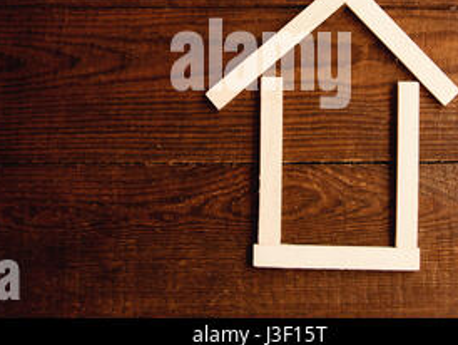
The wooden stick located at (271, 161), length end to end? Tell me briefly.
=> 0.09 m, roughly.
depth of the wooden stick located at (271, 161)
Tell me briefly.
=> The depth is 0.45 m.
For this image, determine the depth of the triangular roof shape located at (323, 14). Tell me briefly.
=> 0.45 m from the camera.
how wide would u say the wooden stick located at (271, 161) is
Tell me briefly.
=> About 0.01 m, judging by the image.
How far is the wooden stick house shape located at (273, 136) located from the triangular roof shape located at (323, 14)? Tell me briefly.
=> That's roughly 0.07 m.
